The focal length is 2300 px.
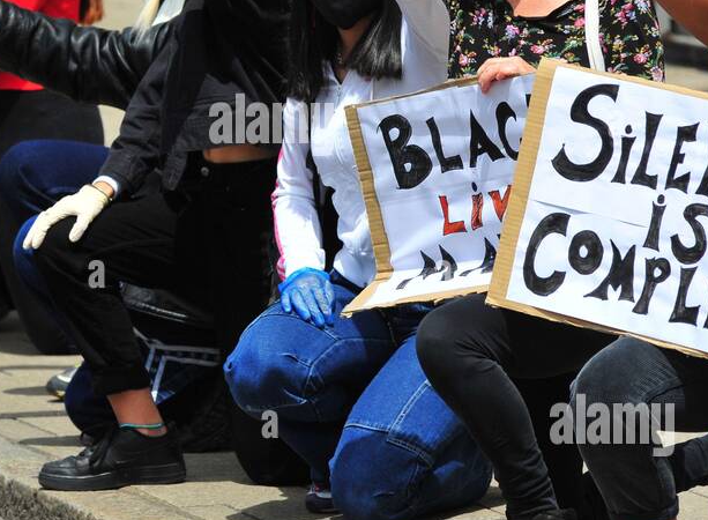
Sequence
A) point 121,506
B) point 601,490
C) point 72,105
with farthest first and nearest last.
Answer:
point 72,105
point 121,506
point 601,490

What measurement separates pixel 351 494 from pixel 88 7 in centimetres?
244

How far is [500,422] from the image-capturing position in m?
4.84

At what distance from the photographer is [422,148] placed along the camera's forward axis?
17.3ft

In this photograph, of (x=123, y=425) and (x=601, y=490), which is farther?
(x=123, y=425)

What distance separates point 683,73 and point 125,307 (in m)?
6.05

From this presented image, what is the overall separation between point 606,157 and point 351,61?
3.31 feet

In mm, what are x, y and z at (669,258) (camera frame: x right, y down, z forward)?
(629, -4, 4626)

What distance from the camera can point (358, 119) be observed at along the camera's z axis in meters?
5.32

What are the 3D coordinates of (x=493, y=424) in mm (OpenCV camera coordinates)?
(291, 343, 4837)

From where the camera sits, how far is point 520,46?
16.9ft

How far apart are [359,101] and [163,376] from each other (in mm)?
1113

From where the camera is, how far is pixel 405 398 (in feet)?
17.6

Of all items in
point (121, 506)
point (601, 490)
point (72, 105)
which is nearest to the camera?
point (601, 490)

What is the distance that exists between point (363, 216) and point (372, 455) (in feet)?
1.98

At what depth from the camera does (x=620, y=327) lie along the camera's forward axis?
4.62 meters

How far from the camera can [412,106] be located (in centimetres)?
523

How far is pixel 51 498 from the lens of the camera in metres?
5.81

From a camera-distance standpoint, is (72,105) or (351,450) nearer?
(351,450)

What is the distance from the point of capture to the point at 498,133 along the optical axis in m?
5.17

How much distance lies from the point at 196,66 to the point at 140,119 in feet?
0.79

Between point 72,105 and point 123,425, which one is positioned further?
point 72,105

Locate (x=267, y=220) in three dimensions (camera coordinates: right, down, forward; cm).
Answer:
(-22, -10, 591)
